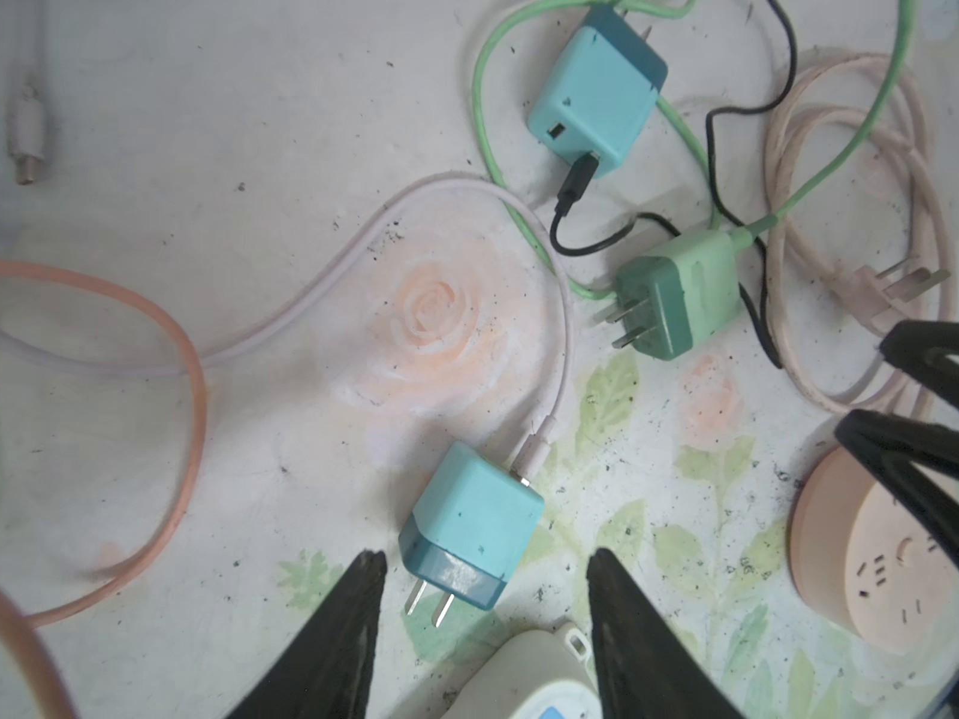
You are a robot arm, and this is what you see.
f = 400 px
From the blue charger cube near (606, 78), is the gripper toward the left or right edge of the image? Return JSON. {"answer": "left"}
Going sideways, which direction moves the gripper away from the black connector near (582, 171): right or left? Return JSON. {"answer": "left"}
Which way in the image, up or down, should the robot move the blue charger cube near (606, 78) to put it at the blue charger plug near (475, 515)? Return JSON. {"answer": "down"}
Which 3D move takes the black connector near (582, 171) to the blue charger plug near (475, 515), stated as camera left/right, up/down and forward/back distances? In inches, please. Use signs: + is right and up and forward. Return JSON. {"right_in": -1.7, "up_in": -5.0, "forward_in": -0.7}
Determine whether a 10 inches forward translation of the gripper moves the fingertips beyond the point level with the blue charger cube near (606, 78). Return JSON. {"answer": true}
